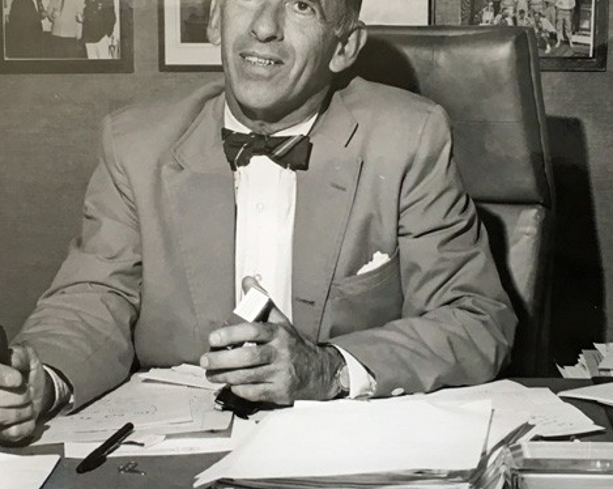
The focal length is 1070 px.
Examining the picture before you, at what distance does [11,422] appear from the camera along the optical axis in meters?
1.11

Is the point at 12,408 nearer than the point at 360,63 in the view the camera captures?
Yes

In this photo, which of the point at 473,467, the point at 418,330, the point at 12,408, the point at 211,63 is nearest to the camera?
the point at 473,467

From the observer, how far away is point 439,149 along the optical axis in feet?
5.47

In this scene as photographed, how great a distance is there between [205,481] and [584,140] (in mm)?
1813

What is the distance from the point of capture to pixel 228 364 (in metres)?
1.19

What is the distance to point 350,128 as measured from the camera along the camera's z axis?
5.51 ft

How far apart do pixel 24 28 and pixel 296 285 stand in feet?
3.89

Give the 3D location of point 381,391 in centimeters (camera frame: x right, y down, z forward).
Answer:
(9, 18, 135)

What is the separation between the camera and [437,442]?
0.96m

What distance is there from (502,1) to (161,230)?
1177 millimetres

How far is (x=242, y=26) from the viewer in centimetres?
164

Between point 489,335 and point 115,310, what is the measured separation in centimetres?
54

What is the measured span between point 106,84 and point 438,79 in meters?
0.96

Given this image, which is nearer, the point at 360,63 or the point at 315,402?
the point at 315,402

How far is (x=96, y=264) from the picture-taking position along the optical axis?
162 cm

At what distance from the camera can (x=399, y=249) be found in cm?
167

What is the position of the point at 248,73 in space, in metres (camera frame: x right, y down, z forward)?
(-0.09, -0.26, 1.64)

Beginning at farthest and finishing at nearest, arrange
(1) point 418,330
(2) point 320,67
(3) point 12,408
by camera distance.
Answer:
1. (2) point 320,67
2. (1) point 418,330
3. (3) point 12,408

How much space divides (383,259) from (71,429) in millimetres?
662

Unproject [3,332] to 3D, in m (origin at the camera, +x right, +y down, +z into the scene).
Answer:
(-0.32, 0.09, 1.12)

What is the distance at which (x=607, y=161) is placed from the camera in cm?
253

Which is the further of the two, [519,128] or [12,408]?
[519,128]
